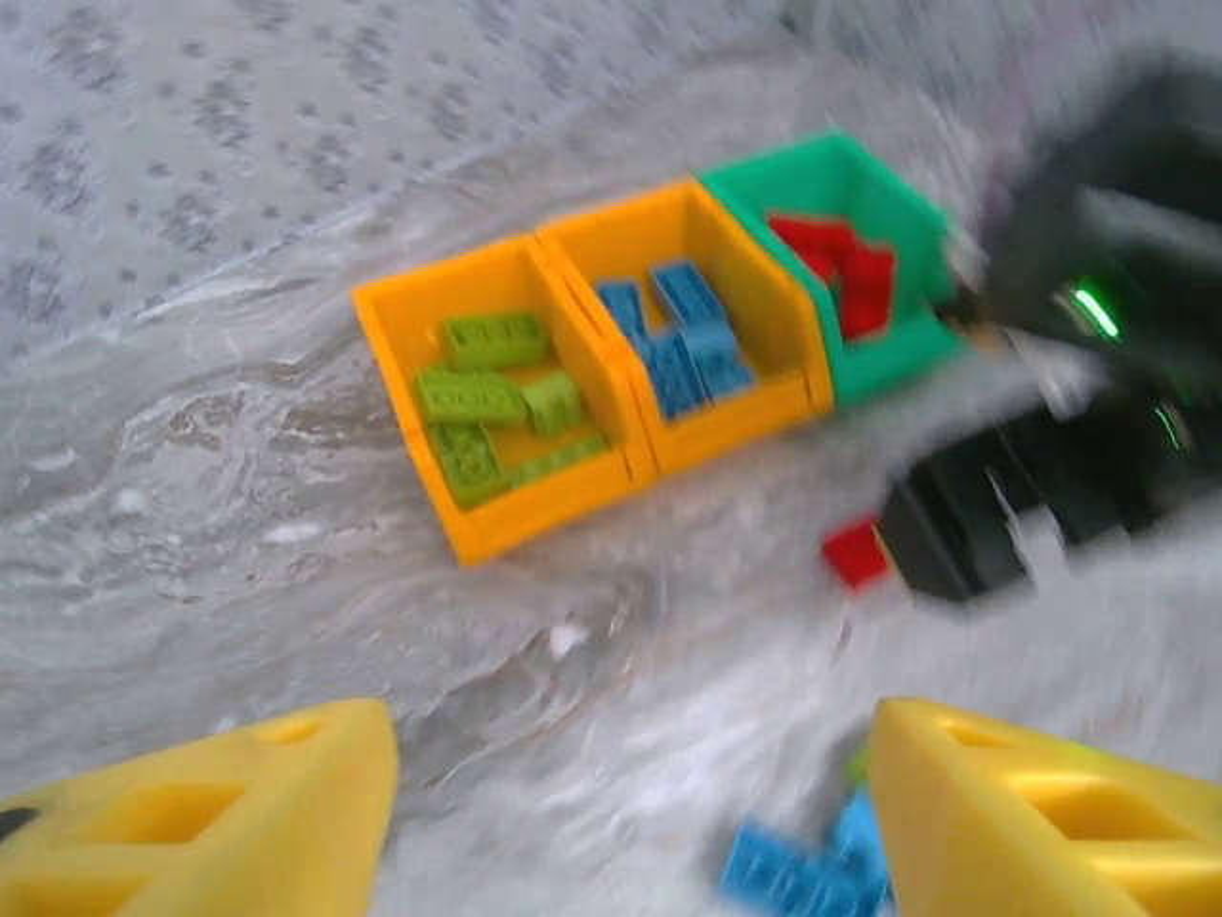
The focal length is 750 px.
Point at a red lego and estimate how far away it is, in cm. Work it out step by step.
Location: (854, 553)
Edge pixels: (844, 528), (872, 582)
Size in the image = sqrt((872 - 844)^2 + (582 - 528)^2) = 61 px
Real size ≈ 3.3 cm
Depth = focal length * real size / size in the image = 750 * 3.3 / 61 = 40.6 cm
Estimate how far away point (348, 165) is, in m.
0.617
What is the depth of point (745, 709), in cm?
38.0
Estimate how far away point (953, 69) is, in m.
0.739
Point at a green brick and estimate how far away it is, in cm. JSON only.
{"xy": [493, 342], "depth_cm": 49.1}
